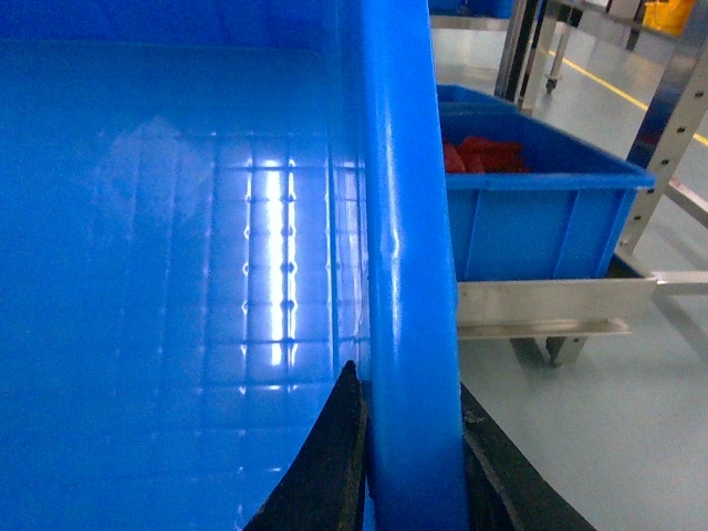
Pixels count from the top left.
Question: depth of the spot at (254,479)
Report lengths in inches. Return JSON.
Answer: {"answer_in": 8.3}

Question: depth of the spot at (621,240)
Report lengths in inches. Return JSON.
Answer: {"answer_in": 27.1}

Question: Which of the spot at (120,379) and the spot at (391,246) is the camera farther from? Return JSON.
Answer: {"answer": "spot at (120,379)"}

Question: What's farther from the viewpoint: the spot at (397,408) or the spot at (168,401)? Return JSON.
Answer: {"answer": "spot at (168,401)"}

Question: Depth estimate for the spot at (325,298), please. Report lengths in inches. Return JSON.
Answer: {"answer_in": 9.3}

